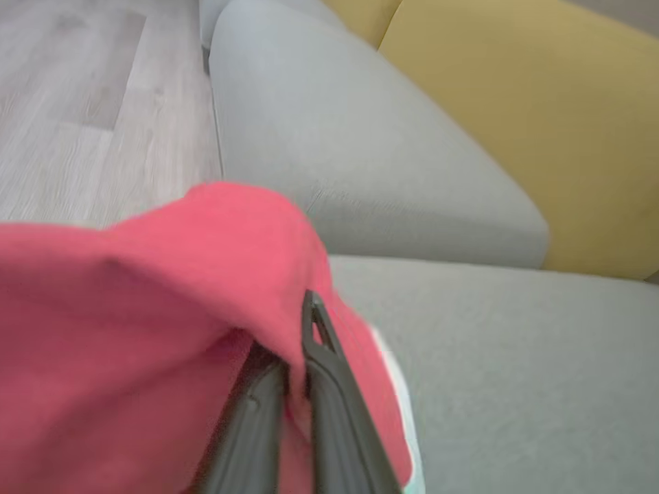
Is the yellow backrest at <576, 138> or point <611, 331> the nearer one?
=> point <611, 331>
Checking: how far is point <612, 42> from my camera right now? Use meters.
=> 0.727 meters
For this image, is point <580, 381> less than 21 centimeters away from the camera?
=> nope
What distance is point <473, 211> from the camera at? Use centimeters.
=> 59.3 centimeters
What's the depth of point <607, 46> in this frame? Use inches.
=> 28.6 inches
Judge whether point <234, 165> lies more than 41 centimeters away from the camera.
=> yep
